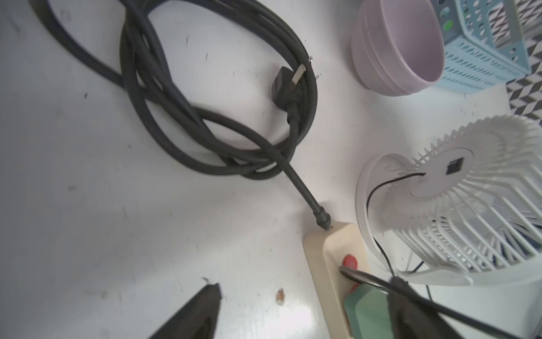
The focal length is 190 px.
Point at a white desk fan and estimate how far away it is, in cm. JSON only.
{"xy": [463, 213], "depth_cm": 14.5}
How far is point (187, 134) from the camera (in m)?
0.145
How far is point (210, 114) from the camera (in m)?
0.144
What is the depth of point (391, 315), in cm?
8.9
